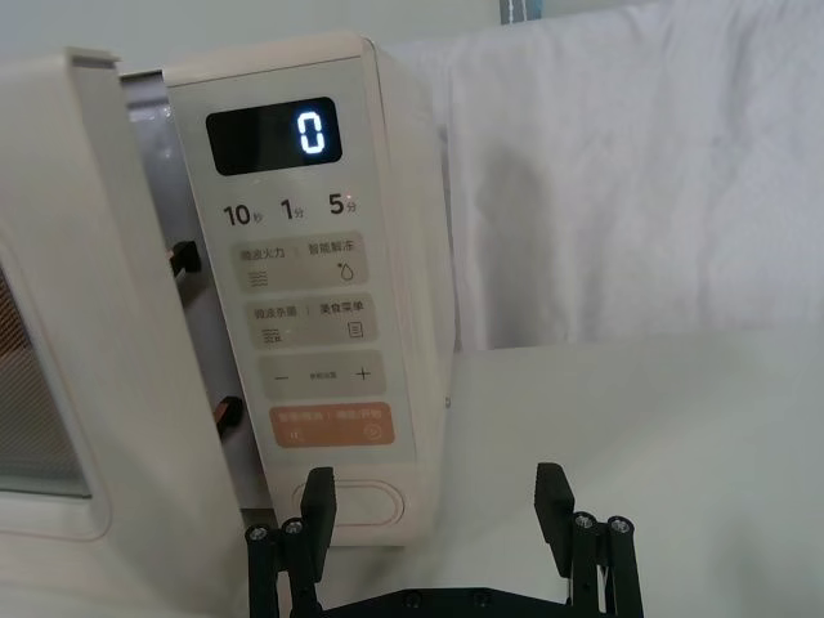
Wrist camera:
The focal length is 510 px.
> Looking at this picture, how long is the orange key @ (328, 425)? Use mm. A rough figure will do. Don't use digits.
fifty-seven millimetres
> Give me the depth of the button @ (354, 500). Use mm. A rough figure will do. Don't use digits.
two hundred fifty-two millimetres
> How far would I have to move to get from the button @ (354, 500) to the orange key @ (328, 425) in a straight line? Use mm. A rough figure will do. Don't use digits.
forty-four millimetres
